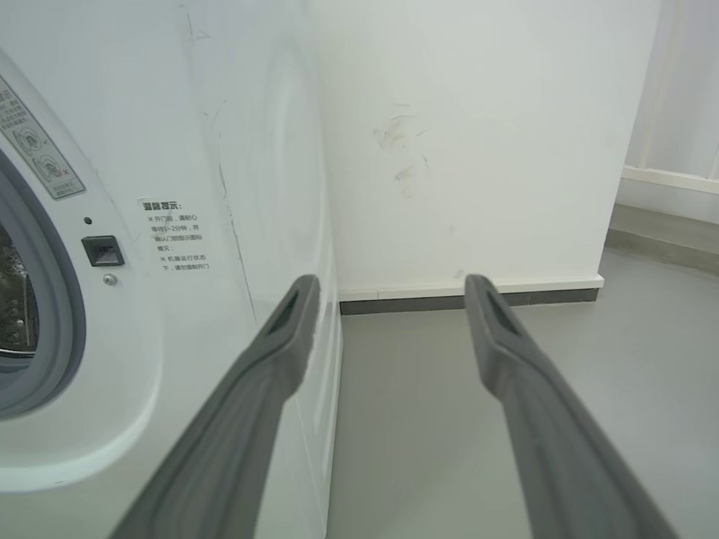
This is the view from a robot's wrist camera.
Tell me how far into the scene the white wall at (x=471, y=150) sits, measured from the camera.
Options: 54.0 centimetres | 80.1 centimetres
Answer: 80.1 centimetres
Which is at less depth: point (x=443, y=68) or point (x=19, y=498)?
Options: point (x=19, y=498) | point (x=443, y=68)
Answer: point (x=19, y=498)
distance from camera to point (x=509, y=105)?
Options: 229.5 centimetres | 131.7 centimetres | 75.5 centimetres | 43.3 centimetres
Answer: 75.5 centimetres
the depth at point (x=311, y=206)?
Options: 86.1 centimetres | 55.3 centimetres
Answer: 55.3 centimetres
Would you say point (x=669, y=382) sits under 150 centimetres away from the camera?
Options: No | Yes
Answer: Yes
Depth of point (x=227, y=234) from the viewer?
Options: 12.6 centimetres | 24.2 centimetres
Answer: 24.2 centimetres
